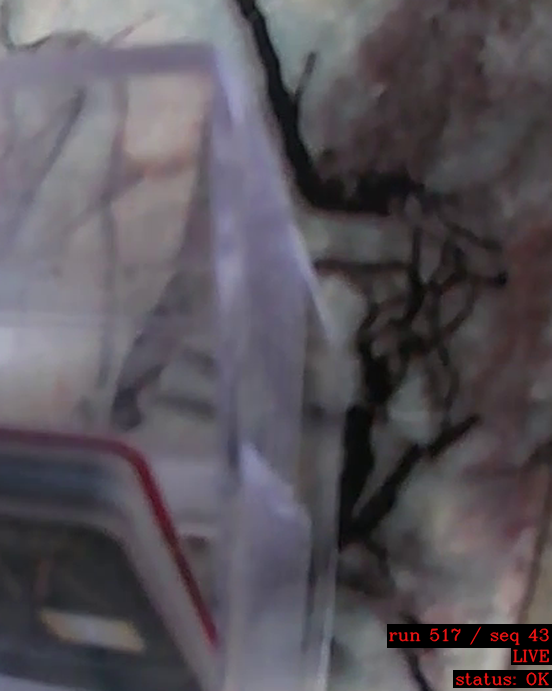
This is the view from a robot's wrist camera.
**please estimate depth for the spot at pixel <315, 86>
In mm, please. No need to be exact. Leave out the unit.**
132

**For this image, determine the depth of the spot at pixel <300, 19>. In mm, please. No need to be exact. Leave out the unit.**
132

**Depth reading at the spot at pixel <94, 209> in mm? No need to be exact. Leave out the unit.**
138

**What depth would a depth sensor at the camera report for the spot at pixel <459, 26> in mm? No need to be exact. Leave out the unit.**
128

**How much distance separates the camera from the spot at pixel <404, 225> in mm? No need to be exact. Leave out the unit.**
130

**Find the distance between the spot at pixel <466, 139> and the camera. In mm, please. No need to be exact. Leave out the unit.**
128

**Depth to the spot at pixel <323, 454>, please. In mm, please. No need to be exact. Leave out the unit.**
132

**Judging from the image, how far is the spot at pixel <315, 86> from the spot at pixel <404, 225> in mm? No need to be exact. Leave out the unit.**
25

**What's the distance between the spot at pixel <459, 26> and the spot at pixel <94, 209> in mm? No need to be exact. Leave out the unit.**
64

